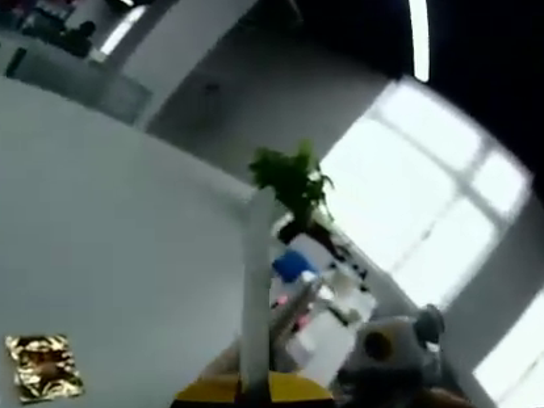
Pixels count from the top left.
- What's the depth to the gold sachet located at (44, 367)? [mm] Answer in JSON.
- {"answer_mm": 137}
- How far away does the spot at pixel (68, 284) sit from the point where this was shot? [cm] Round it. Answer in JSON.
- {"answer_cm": 23}
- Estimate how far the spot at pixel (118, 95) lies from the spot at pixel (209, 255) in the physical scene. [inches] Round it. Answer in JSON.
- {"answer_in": 62}
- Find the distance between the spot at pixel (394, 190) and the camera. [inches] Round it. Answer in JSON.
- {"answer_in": 87}
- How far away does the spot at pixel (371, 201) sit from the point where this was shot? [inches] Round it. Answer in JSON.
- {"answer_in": 89}
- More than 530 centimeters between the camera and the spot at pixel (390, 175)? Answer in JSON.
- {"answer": false}
